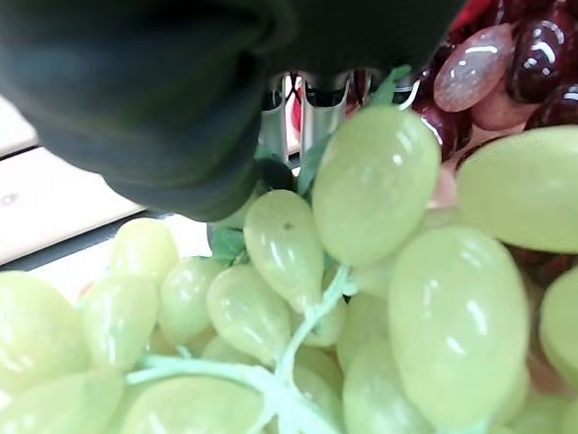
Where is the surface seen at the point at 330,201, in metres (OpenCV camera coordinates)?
(0.010, -0.004, 0.072)

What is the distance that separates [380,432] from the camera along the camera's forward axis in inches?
2.52

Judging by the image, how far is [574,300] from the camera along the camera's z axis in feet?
0.205

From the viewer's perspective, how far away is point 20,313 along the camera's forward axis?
0.072m

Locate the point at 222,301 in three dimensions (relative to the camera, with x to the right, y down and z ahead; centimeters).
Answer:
(-1.7, 2.1, 7.7)

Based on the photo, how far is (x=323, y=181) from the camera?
0.073 m

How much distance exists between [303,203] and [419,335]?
0.039 metres

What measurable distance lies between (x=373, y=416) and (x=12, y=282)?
94mm

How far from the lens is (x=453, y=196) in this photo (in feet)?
0.277

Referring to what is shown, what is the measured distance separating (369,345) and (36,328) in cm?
8.2

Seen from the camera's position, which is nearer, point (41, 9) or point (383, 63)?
point (41, 9)

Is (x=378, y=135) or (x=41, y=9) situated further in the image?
(x=378, y=135)

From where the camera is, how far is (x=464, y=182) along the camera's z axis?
77mm

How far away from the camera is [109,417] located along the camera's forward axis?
0.067 meters

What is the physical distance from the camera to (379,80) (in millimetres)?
81

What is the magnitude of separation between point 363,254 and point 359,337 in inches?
1.09

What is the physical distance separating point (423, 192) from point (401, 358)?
3.6 centimetres

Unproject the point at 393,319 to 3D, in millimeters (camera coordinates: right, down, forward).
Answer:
(23, 22, 66)

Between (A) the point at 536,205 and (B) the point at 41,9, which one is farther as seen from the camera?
(A) the point at 536,205

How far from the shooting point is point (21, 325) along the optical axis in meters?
0.070

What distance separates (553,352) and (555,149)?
42 mm
